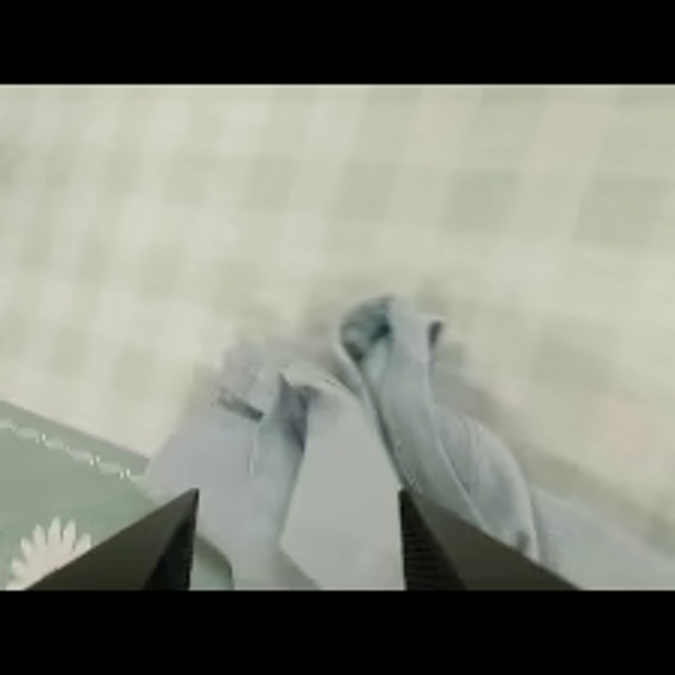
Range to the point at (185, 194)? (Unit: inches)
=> about 20.7 in
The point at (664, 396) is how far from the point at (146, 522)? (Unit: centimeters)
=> about 28.2 cm
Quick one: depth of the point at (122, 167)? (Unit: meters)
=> about 0.566 m
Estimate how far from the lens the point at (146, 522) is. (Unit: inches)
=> about 6.6 in
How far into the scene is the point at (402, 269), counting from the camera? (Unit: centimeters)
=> about 42.5 cm
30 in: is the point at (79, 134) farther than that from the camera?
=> no
